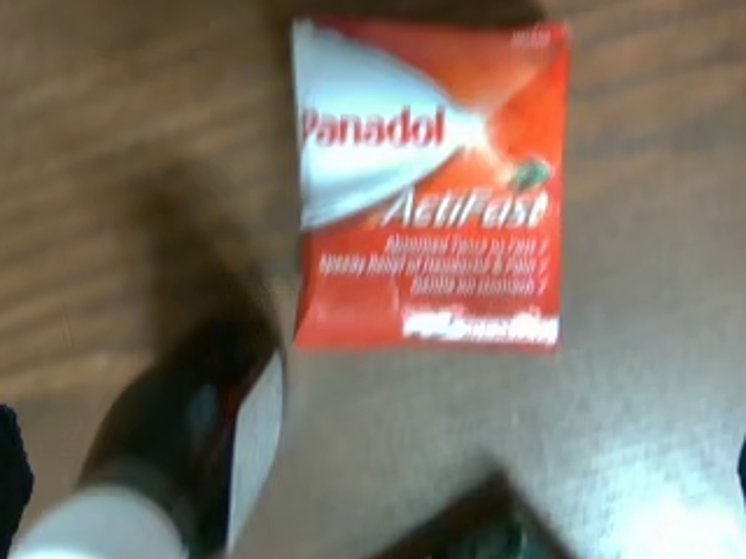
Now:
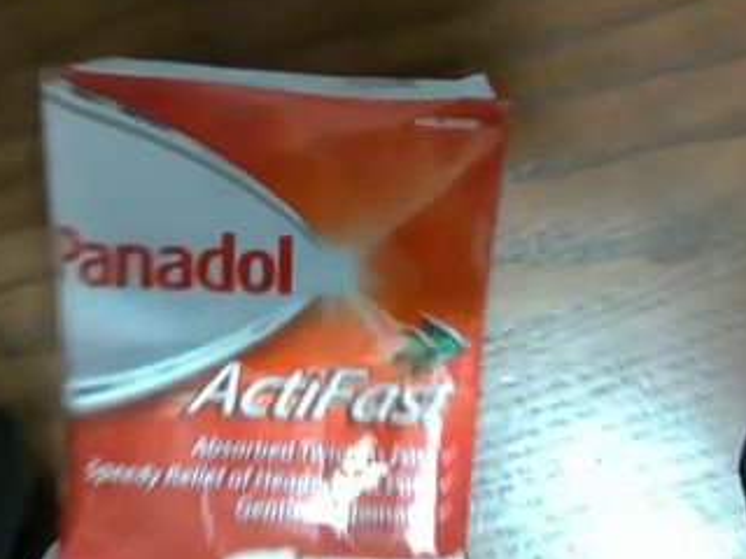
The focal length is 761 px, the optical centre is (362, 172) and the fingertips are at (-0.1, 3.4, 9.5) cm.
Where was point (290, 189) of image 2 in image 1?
[442, 78]
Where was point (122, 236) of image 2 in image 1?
[343, 111]
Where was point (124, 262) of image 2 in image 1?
[344, 129]
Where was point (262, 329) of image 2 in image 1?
[426, 167]
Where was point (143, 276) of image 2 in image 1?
[355, 137]
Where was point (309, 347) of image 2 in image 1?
[455, 177]
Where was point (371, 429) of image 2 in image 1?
[496, 229]
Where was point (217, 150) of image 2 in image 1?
[400, 56]
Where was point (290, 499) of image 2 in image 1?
[446, 279]
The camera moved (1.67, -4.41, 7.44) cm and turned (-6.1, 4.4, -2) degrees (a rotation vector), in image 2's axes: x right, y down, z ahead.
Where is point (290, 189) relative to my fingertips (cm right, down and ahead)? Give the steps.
In image 1: (442, 78)
Lens distortion: small
With the camera's turn undone = (442, 78) rotated by (6.1, -4.4, 2) degrees = (389, -3)
Parallax in y = -3 - 189 = -192 px
Pixels from centre = -3 - 172 = -175 px
Depth = (focal length * move down - pixels from centre * move ahead) / parallax = (761 * (-4.41) - (-175) * 7.44) / (-192) = (-3356.01 - (-1302)) / (-192) = -2054.01 / (-192) = 10.7 cm
Right of the camera = (x - centre x) * depth / focal length = (290 - 362) * 10.7 / 761 = -1.0 cm
Down from the camera = (y - centre y) * depth / focal length = (189 - 172) * 10.7 / 761 = 0.2 cm
From the fingertips = (right, down, depth) - fingertips = (-1.0, 0.2, 10.7) - (-0.1, 3.4, 9.5) = (-0.9, -3.2, 1.2) cm
Between the fingers? no
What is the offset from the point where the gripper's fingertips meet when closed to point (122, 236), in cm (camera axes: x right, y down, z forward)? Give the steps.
In image 1: (343, 111)
Lens distortion: small
With the camera's turn undone = (343, 111) rotated by (6.1, -4.4, 2) degrees = (287, 26)
Parallax in y = 26 - 236 = -210 px
Pixels from centre = 26 - 172 = -146 px
Depth = (focal length * move down - pixels from centre * move ahead) / parallax = (761 * (-4.41) - (-146) * 7.44) / (-210) = (-3356.01 - (-1086.24)) / (-210) = -2269.77 / (-210) = 10.8 cm
Right of the camera = (x - centre x) * depth / focal length = (122 - 362) * 10.8 / 761 = -3.4 cm
Down from the camera = (y - centre y) * depth / focal length = (236 - 172) * 10.8 / 761 = 0.9 cm
From the fingertips = (right, down, depth) - fingertips = (-3.4, 0.9, 10.8) - (-0.1, 3.4, 9.5) = (-3.3, -2.5, 1.3) cm
Between the fingers? no
